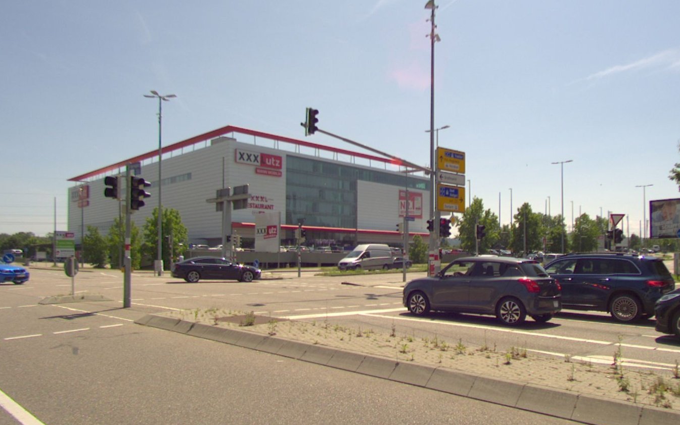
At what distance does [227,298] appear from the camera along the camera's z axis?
1671 centimetres

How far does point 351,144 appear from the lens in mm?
18960

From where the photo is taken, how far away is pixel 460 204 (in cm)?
2326

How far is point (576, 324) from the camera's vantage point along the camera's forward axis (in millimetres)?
10926

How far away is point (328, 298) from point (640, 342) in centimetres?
1100

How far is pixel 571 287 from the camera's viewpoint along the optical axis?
12466 millimetres

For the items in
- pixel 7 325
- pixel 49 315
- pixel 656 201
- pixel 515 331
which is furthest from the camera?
pixel 656 201

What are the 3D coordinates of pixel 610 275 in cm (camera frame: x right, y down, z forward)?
(667, 149, 1194)

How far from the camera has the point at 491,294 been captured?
10681 mm

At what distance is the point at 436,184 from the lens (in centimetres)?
2203

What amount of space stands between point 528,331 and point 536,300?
0.86 meters

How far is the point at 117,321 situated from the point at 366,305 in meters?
7.08

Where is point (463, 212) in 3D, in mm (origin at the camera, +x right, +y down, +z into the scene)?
(5847, 3, 23382)

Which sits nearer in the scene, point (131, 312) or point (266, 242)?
point (131, 312)

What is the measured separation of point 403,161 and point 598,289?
34.5 feet

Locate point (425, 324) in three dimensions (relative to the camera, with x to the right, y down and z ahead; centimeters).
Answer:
(181, 228, 1041)

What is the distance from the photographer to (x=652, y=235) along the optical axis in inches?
1417

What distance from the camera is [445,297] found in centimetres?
1151

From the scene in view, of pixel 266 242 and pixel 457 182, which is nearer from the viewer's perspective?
pixel 457 182

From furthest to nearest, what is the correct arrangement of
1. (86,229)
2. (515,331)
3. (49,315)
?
(86,229) > (49,315) > (515,331)

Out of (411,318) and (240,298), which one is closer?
(411,318)

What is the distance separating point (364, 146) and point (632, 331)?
11.7 metres

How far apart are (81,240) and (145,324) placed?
259ft
